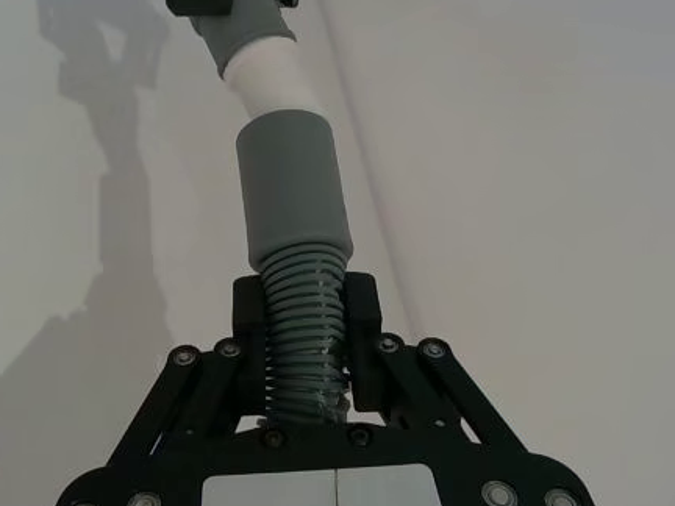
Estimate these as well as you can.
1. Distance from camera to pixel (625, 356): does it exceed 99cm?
no
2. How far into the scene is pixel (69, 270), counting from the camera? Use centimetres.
24.5cm
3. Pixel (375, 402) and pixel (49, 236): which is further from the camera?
pixel (49, 236)
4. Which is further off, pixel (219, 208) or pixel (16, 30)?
pixel (219, 208)
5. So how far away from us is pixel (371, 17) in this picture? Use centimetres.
55.1cm
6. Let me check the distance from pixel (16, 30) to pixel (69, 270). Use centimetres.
11.5cm
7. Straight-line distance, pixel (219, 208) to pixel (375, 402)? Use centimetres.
19.3cm
